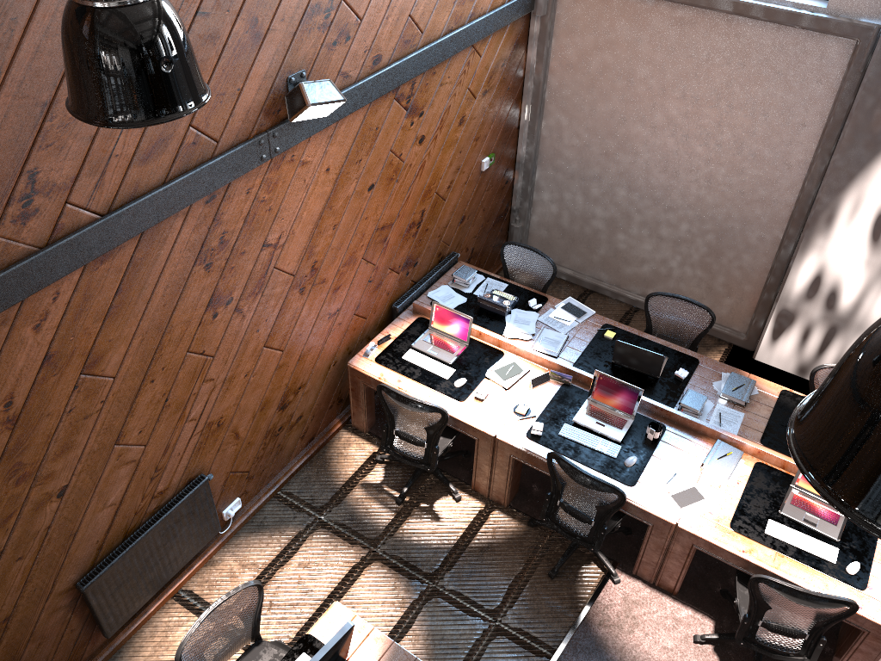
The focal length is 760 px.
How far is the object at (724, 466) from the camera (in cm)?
537.7
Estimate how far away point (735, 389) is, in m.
5.95
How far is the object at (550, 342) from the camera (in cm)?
633.8
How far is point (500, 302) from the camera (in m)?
6.62
